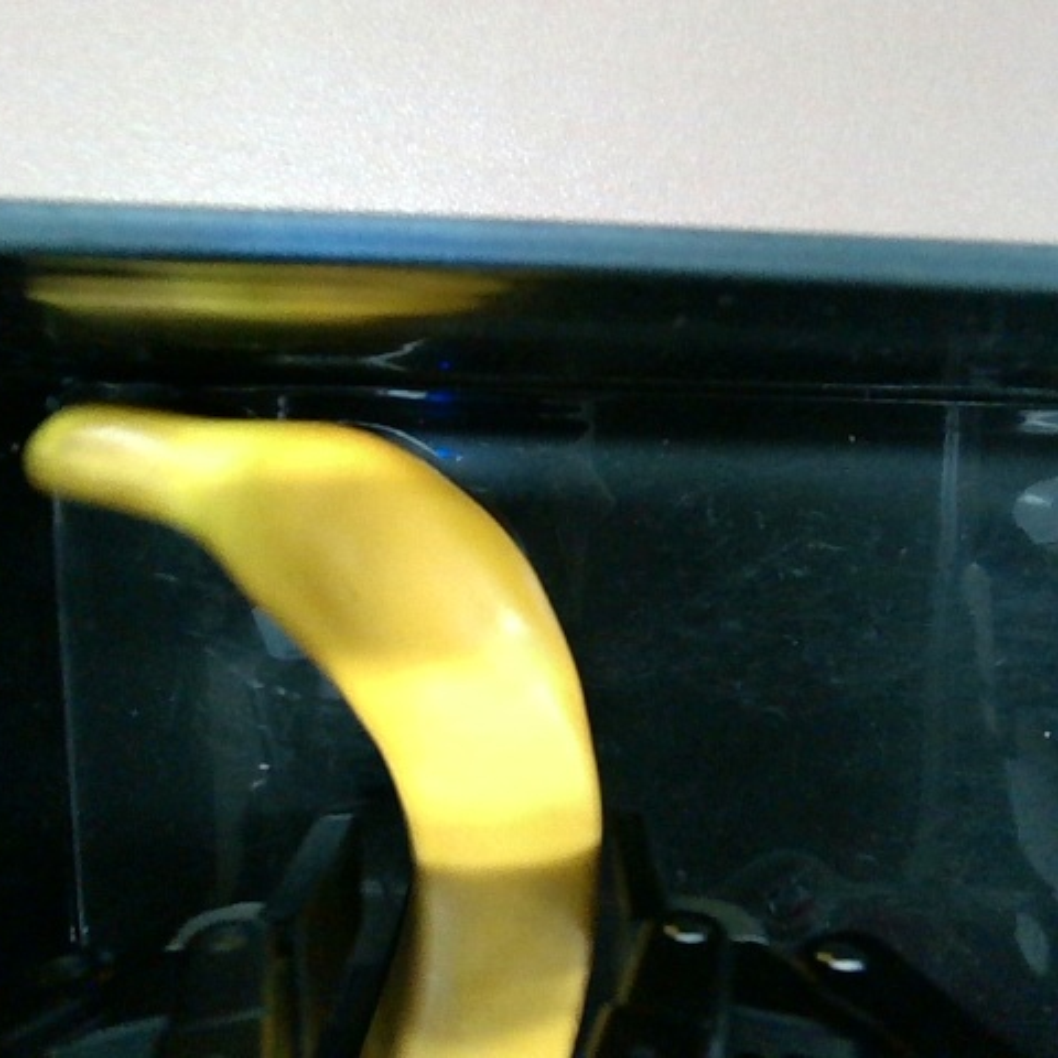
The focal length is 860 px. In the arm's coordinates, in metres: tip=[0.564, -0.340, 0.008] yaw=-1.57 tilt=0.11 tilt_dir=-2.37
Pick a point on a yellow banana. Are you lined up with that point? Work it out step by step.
Yellow banana: pixel (444, 684)
Going straight down, the gripper lands at: (484, 861)
Error right in the image ~ -0.005 m
Error up in the image ~ 0.043 m
Image right, in the arm's axes = (cos(yaw), sin(yaw)) = (cos(-1.57), sin(-1.57)) = (0.001, -1.000)
Image up, in the arm's axes = (-sin(yaw), cos(yaw)) = (1.000, 0.001)
Move = error right * image right + error up * image up = -0.005 * (0.001, -1.000) + 0.043 * (1.000, 0.001) = (0.043, 0.005) m
Goal = tip + move = (0.564, -0.340) + (0.043, 0.005) = (0.607, -0.335) m
Distance to move = sqrt(0.043**2 + 0.005**2) = 0.043 m
Lined up (within 0.02 m)? 0.043 >= 0.02, so no
